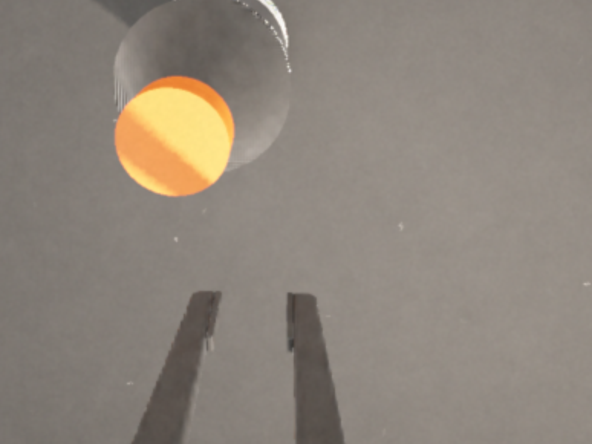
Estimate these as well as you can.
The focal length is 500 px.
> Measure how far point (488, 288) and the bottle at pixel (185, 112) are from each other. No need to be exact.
That's roughly 32cm.
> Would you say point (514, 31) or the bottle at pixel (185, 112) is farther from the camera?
It would be point (514, 31).
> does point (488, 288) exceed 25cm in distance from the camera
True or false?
True
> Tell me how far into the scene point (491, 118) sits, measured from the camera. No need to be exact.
About 32cm from the camera.
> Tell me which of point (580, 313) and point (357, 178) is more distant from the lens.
It would be point (580, 313).
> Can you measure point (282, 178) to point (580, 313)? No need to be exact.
I'd say 25cm.
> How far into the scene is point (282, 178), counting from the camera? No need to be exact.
34cm from the camera.
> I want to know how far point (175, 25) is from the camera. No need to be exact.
Around 16cm.
